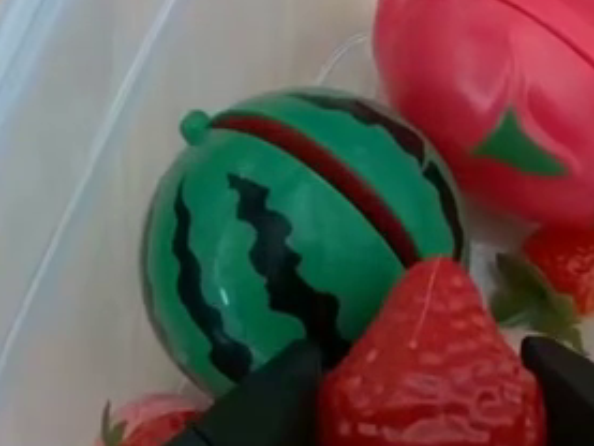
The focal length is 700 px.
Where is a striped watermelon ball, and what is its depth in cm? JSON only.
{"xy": [303, 204], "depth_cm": 10.6}
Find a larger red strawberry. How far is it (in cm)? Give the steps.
Pixel: (432, 408)
Edge pixels: (324, 381), (537, 381)
Apparent size = 537 − 324 = 213 px
Real size ≈ 2.8 cm
Depth = focal length × real size ÷ apparent size = 700 × 2.8 ÷ 213 = 9.2 cm
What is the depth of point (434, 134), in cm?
13.1
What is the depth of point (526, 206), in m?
0.134
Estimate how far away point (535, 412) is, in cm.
8.9
